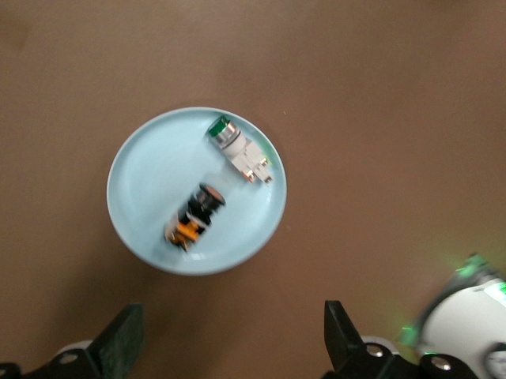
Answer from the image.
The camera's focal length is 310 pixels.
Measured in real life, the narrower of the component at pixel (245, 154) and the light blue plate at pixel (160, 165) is the component.
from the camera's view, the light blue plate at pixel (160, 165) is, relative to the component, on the left.
